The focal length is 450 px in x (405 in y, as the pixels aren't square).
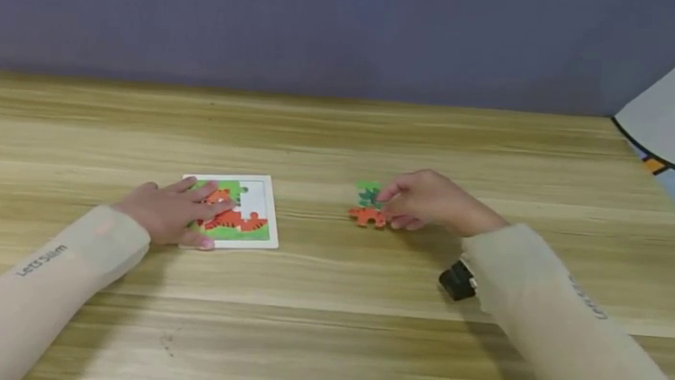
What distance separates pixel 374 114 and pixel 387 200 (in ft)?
0.617

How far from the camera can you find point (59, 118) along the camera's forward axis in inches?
20.53

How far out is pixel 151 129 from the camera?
21.53 inches

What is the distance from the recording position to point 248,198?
0.525 m

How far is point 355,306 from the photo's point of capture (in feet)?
1.554

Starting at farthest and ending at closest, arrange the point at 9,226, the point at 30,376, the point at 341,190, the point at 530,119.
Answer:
1. the point at 530,119
2. the point at 341,190
3. the point at 9,226
4. the point at 30,376

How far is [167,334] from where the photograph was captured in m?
0.407

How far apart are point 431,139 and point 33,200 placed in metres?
0.522

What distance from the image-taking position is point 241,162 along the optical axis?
0.554 m

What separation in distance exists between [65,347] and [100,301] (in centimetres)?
5.3

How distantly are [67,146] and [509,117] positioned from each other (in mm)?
622

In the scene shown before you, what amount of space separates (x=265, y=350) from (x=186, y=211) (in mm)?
163

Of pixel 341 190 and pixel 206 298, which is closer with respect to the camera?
pixel 206 298

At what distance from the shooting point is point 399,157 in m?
0.630

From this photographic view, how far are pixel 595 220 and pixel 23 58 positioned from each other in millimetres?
776

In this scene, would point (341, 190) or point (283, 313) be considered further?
point (341, 190)

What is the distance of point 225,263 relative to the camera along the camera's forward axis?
46.2 cm

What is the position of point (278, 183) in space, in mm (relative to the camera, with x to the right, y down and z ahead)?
(-72, -9, 551)

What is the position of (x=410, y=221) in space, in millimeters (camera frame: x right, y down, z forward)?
(78, 38, 537)

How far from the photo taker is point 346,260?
50.4 centimetres

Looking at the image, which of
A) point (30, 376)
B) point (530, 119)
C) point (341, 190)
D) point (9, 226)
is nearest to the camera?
point (30, 376)

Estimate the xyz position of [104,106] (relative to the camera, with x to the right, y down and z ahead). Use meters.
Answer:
(-0.312, -0.125, 0.551)

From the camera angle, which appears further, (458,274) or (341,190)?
(341,190)
